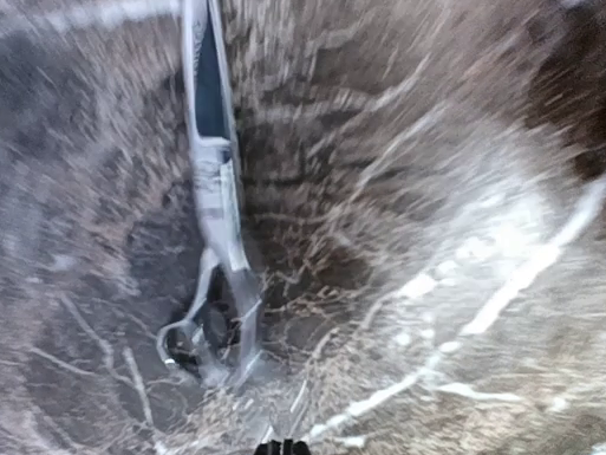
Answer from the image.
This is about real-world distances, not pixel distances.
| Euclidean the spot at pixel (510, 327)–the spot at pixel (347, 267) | 57 millimetres. |
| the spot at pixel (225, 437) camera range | 150 millimetres. |
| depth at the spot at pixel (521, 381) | 122 millimetres. |
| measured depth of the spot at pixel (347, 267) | 116 millimetres. |
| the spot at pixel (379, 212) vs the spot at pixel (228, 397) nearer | The spot at pixel (379, 212). |
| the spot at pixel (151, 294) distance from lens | 129 millimetres. |
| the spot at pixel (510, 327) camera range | 116 millimetres. |
